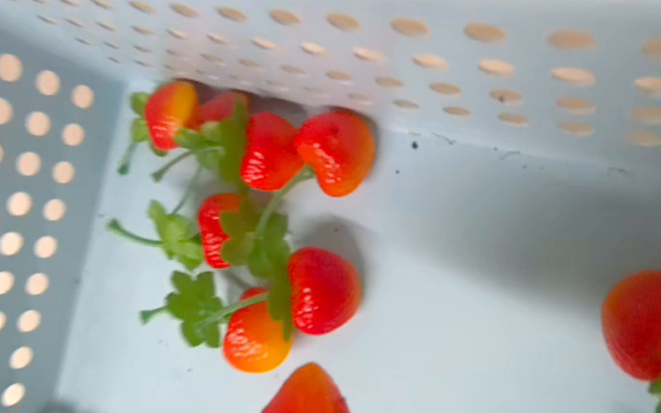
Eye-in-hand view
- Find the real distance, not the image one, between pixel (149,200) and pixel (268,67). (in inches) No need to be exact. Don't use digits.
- Three inches
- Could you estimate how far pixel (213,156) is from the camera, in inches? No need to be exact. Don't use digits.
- Seven inches
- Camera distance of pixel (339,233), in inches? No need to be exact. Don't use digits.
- Seven inches
